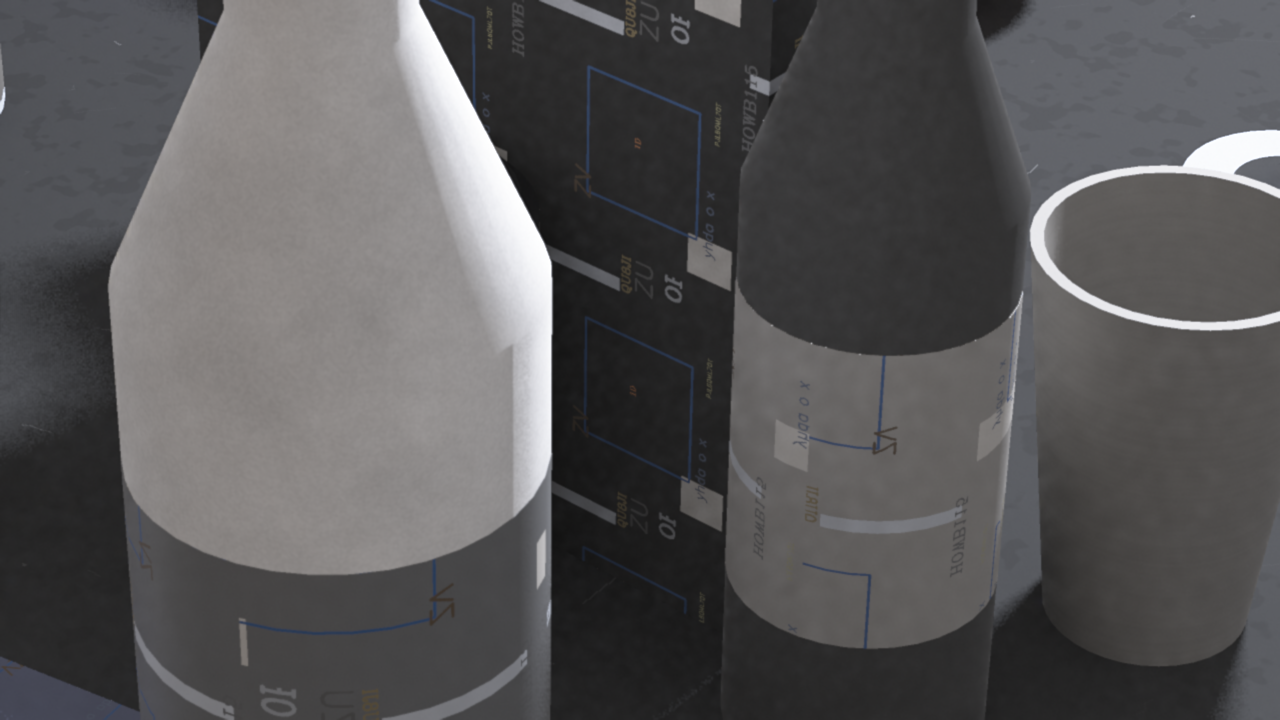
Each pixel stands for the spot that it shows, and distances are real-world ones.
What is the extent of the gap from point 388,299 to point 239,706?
0.086 metres

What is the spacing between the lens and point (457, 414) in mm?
604

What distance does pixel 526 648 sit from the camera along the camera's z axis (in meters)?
0.648

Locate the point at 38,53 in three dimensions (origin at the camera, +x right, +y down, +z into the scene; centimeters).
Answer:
(-17.8, -9.0, 107.1)

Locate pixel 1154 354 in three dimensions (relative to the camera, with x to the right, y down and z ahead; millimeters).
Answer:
(111, -1, 780)

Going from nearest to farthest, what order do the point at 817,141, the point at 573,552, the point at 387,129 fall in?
1. the point at 387,129
2. the point at 817,141
3. the point at 573,552

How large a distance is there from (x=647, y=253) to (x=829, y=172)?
92 millimetres

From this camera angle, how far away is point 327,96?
58.4cm

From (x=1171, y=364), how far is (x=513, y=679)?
20.0 centimetres

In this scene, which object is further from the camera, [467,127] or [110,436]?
[110,436]

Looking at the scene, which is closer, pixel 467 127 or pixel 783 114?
pixel 467 127

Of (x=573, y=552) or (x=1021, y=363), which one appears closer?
(x=573, y=552)

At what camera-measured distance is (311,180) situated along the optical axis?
1.924ft

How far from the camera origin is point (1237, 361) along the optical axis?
0.781 meters

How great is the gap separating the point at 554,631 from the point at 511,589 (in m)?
0.211

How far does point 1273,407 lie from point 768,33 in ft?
0.471

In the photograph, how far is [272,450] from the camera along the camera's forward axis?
0.599 metres

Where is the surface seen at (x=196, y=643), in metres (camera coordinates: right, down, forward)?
(-0.077, 0.049, 0.631)

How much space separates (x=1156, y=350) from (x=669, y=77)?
0.120 m

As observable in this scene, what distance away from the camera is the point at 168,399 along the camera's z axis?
60.5 cm

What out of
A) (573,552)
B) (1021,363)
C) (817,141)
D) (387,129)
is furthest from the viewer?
(1021,363)

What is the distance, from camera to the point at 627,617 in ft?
2.787

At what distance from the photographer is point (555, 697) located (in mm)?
824
